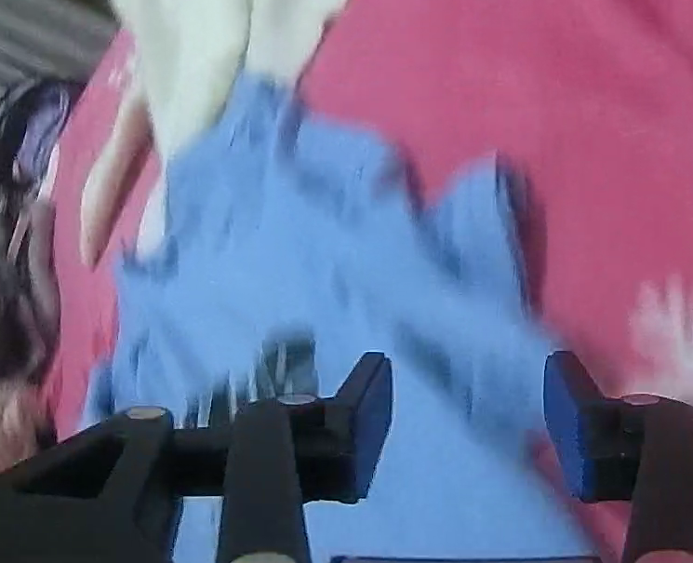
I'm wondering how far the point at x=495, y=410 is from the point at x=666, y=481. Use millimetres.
Somewhere around 156 mm.
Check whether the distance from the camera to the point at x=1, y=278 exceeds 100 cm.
nope
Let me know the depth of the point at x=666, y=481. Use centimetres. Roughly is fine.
Roughly 7 cm.
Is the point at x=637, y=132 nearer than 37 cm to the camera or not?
yep
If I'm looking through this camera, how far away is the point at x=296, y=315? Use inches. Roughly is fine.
Around 13 in.
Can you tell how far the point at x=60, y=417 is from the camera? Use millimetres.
The camera is 576 mm from the point at x=60, y=417.
